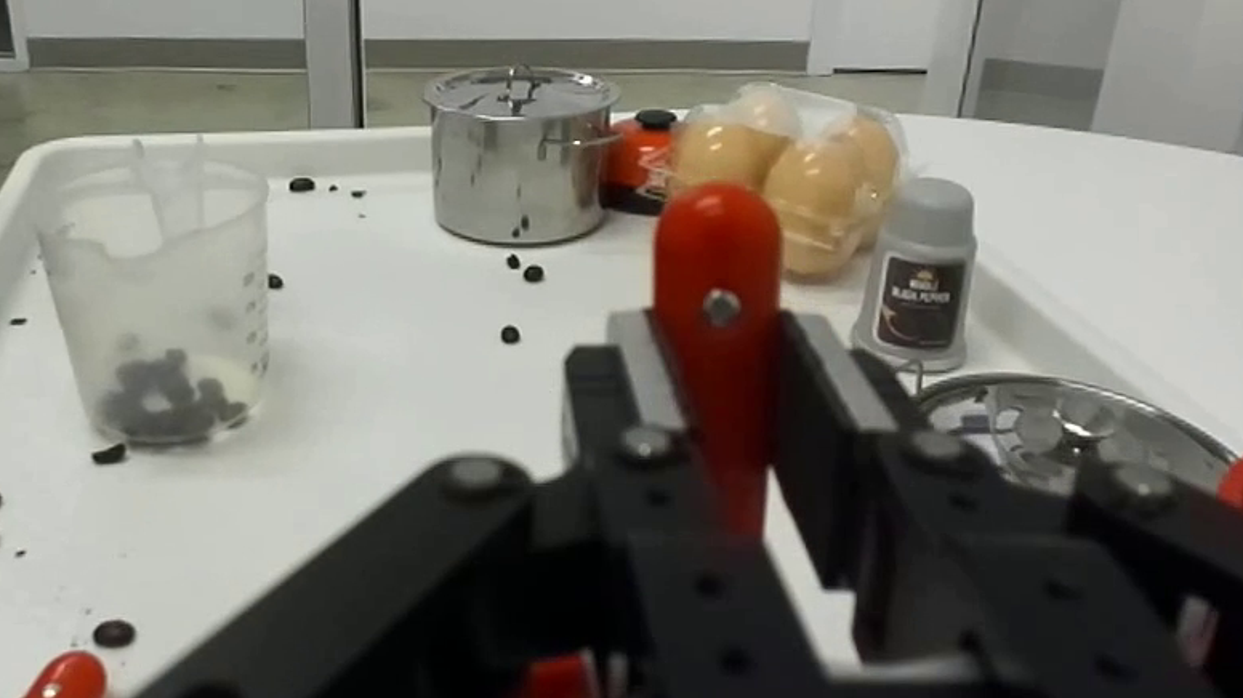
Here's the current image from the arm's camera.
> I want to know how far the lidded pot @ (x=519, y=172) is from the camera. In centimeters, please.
55.1 cm
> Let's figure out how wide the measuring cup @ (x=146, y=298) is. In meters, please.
0.071 m
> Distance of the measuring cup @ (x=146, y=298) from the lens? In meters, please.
0.382 m
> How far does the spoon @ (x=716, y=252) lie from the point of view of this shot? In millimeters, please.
163 mm
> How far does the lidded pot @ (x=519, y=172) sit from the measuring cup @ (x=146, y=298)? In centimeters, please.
21.7 cm
